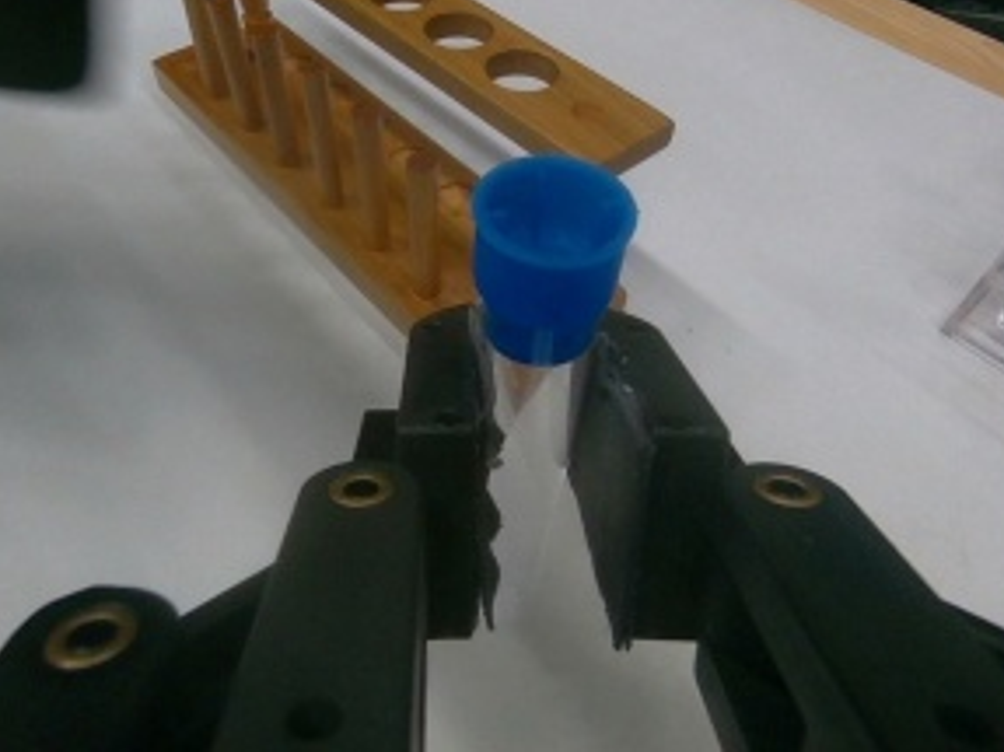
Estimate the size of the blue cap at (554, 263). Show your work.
Real span: about 2.0 cm
Endpoints: (554, 155), (554, 365)
Span in the image = 365 - 155 = 210 px
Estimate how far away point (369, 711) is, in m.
0.047
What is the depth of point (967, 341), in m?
0.275
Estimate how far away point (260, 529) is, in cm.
22.5
